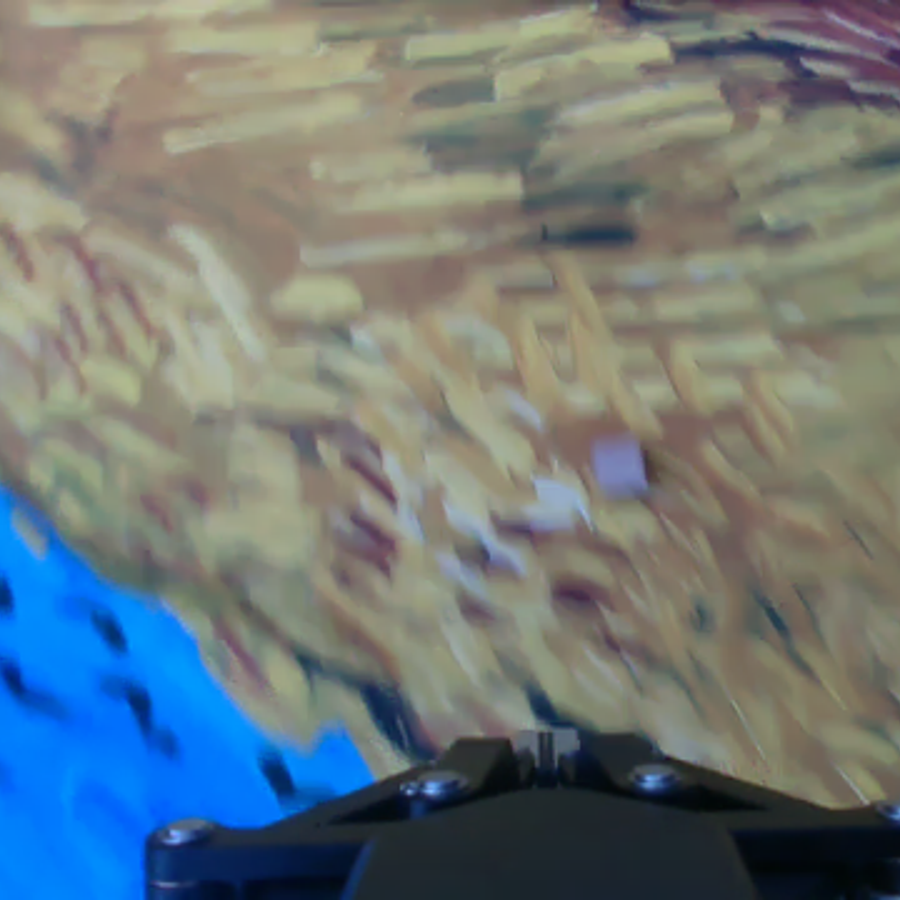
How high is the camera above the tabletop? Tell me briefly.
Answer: It's 47.5cm up.
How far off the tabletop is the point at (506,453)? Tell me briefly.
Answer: It's 0.0cm up.
